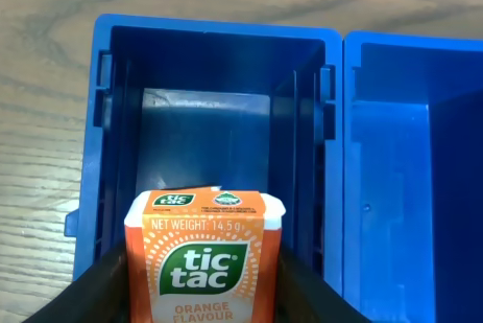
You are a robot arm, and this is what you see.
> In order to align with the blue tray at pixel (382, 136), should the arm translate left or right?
right
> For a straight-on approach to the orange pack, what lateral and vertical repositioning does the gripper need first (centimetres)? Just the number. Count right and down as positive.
0.3, -2.3
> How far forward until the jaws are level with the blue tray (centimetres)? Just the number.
12.1
